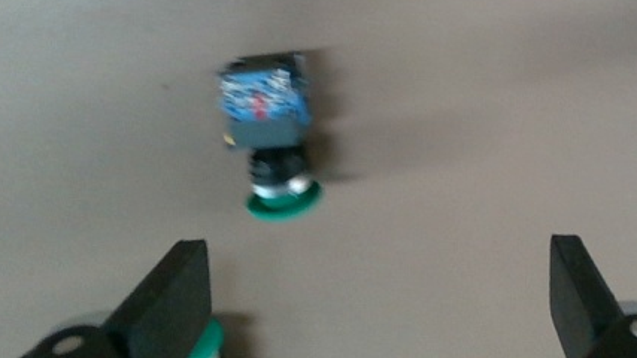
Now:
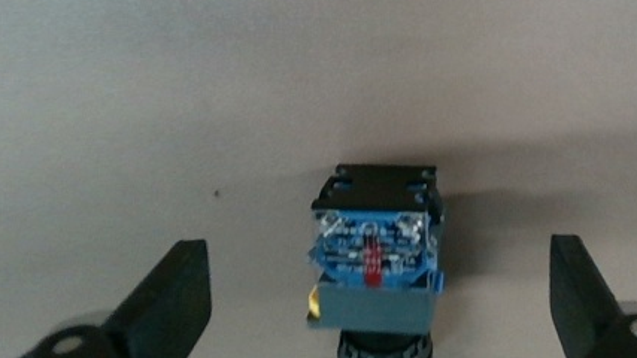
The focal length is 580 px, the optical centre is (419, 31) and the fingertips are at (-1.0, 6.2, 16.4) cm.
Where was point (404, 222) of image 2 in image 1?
[273, 78]
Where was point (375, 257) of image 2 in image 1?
[259, 101]
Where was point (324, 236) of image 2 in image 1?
[226, 92]
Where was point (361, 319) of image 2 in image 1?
[258, 140]
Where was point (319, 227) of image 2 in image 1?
[222, 86]
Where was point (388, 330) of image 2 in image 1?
[274, 145]
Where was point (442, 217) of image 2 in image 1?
[304, 80]
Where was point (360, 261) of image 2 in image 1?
[250, 105]
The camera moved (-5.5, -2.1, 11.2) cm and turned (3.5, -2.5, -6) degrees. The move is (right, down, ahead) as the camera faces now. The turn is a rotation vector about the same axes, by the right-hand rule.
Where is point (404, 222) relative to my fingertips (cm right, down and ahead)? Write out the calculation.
In image 1: (273, 78)
Lens distortion: small
Corrected for the turn = (273, 78) rotated by (-3.5, 2.5, 6) degrees = (293, 99)
Parallax in y = 99 - 222 = -123 px
Pixels from centre = 99 - 31 = 68 px
Depth = (focal length * move down - pixels from centre * move ahead) / parallax = (580 * (-2.1) - 68 * 11.2) / (-123) = (-1218 - 761.6) / (-123) = -1979.6 / (-123) = 16.1 cm
Right of the camera = (x - centre x) * depth / focal length = (404 - 419) * 16.1 / 580 = -0.4 cm
Down from the camera = (y - centre y) * depth / focal length = (222 - 31) * 16.1 / 580 = 5.3 cm
Offset = (right, down, depth) - fingertips = (-0.4, 5.3, 16.1) - (-1.0, 6.2, 16.4) = (0.6, -0.9, -0.3) cm
Between the fingers? yes
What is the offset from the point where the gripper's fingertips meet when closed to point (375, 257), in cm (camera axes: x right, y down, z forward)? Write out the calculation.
In image 1: (259, 101)
Lens distortion: small
Corrected for the turn = (259, 101) rotated by (-3.5, 2.5, 6) degrees = (276, 120)
Parallax in y = 120 - 257 = -137 px
Pixels from centre = 120 - 31 = 89 px
Depth = (focal length * move down - pixels from centre * move ahead) / parallax = (580 * (-2.1) - 89 * 11.2) / (-137) = (-1218 - 996.8) / (-137) = -2214.8 / (-137) = 16.2 cm
Right of the camera = (x - centre x) * depth / focal length = (375 - 419) * 16.2 / 580 = -1.2 cm
Down from the camera = (y - centre y) * depth / focal length = (257 - 31) * 16.2 / 580 = 6.3 cm
Offset = (right, down, depth) - fingertips = (-1.2, 6.3, 16.2) - (-1.0, 6.2, 16.4) = (-0.2, 0.1, -0.2) cm
Between the fingers? yes
